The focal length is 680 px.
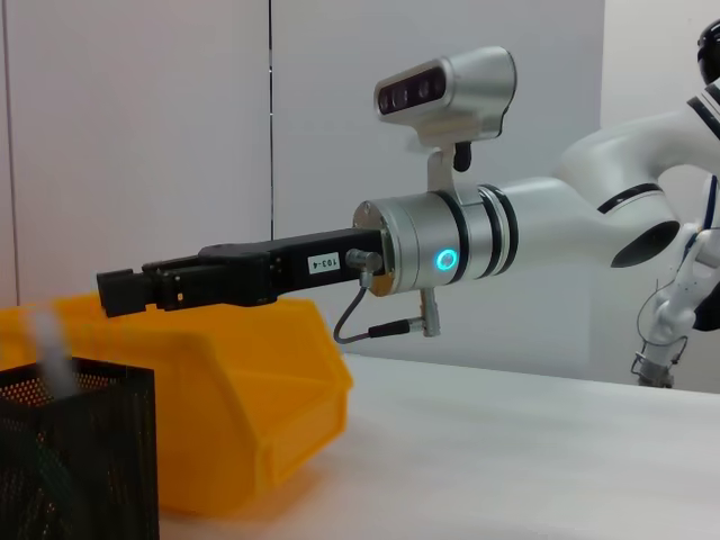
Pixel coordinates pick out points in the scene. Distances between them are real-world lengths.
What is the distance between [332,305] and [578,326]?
302 mm

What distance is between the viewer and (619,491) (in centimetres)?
47.7

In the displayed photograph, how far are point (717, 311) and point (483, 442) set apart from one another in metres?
1.546

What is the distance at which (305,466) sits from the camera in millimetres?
517

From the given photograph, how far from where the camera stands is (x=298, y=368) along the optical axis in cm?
52.1

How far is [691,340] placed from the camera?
2.285 meters

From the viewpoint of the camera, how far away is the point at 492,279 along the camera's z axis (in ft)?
2.660

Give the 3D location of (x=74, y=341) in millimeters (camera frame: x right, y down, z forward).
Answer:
(-176, 43, 439)

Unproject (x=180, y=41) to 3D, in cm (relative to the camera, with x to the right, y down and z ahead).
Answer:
(-17.7, -24.0, 71.2)

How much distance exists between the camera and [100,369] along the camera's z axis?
0.381 metres

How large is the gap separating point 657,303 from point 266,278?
67.16 inches

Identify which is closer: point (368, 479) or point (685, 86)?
point (368, 479)

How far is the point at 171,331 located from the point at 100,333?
53mm

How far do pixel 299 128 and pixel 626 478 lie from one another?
22.31 inches

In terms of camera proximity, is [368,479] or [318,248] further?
[368,479]

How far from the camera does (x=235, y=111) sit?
2.673 ft

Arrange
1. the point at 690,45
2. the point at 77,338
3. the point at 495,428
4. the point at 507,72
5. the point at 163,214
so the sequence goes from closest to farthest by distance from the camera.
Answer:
the point at 507,72, the point at 77,338, the point at 495,428, the point at 163,214, the point at 690,45

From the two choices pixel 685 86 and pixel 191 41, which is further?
pixel 685 86

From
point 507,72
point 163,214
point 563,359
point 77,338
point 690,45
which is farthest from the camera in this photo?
point 690,45

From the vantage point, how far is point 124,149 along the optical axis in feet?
2.108

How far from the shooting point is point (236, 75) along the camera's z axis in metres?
0.813

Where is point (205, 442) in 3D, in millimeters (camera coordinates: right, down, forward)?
(-88, 101, 411)

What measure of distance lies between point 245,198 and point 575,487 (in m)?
0.522
